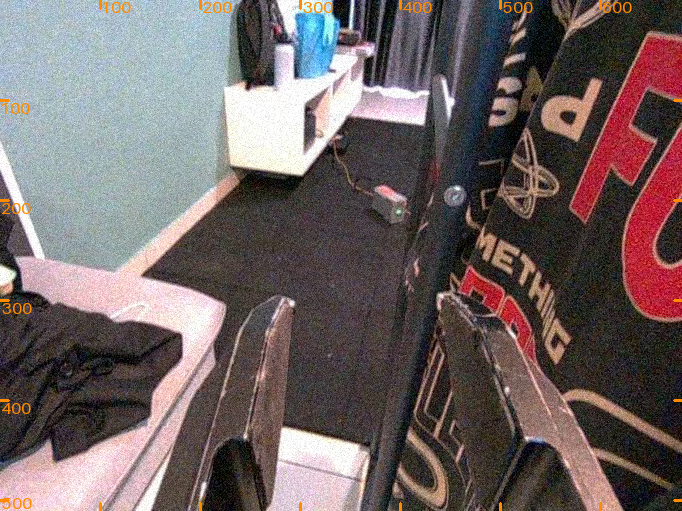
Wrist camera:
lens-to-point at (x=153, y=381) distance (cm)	64.7
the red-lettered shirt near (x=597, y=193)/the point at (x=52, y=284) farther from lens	point at (x=52, y=284)
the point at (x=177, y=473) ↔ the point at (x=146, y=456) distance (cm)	64.6
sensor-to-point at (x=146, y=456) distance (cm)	60.1
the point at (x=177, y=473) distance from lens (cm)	6.3
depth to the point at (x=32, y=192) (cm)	88.9
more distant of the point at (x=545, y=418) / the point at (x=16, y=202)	point at (x=16, y=202)
